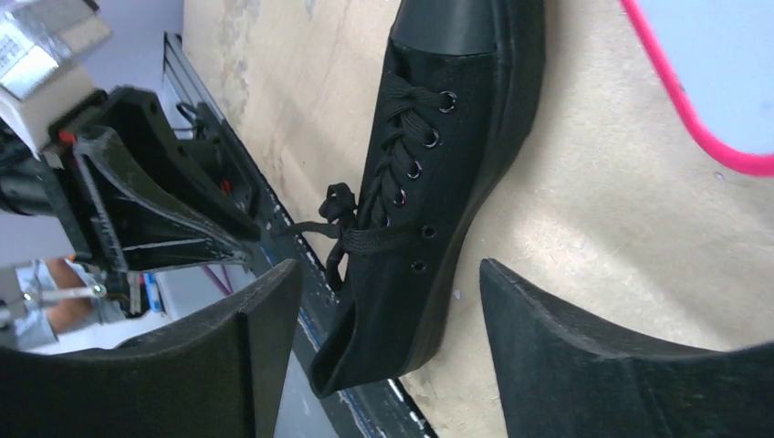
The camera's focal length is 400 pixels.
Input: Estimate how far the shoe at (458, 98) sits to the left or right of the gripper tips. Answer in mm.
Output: 29 mm right
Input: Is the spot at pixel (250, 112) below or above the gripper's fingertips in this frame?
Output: above
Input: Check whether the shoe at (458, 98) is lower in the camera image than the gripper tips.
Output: no
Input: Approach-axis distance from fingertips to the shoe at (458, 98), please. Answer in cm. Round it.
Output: around 6 cm
